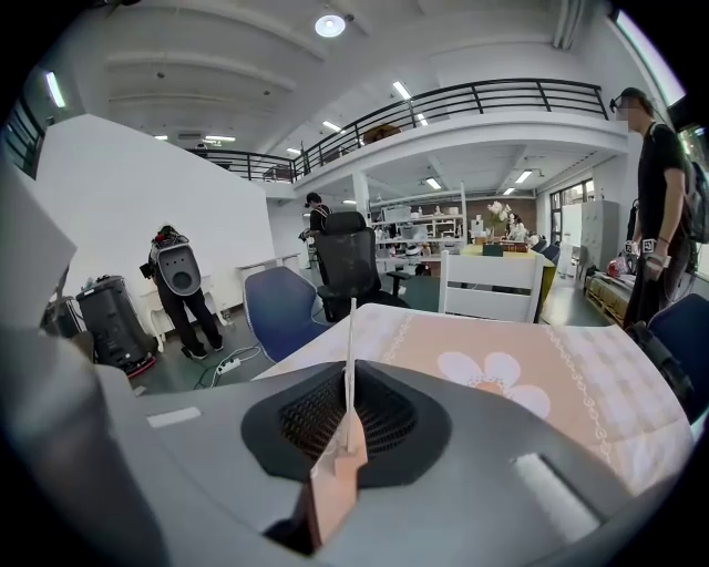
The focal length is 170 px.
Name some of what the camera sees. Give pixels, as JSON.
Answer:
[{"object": "wooden holder", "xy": [334, 478]}, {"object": "card", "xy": [349, 356]}]

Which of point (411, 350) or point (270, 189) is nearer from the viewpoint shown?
point (411, 350)

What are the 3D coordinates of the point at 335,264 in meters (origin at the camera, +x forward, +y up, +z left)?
(1.324, 0.129, 0.141)

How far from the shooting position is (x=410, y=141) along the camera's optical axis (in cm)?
243.0

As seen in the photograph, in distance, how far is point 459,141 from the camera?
1980mm

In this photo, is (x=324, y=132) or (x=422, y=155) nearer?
(x=422, y=155)

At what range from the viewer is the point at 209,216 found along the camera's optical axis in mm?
2048

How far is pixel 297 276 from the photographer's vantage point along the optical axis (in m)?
1.00

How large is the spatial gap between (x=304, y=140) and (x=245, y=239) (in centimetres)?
548.1

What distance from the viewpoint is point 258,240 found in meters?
2.74

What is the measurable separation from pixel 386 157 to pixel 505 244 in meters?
2.80

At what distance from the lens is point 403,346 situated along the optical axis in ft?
0.98

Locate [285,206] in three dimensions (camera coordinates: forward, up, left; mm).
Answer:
(5512, 2664, 2432)

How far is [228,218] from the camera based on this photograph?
2295 millimetres

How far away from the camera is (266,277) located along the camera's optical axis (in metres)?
0.86

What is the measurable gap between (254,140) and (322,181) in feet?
14.35

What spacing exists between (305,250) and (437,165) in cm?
510.6

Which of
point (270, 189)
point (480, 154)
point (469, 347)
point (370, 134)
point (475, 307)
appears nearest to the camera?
point (469, 347)
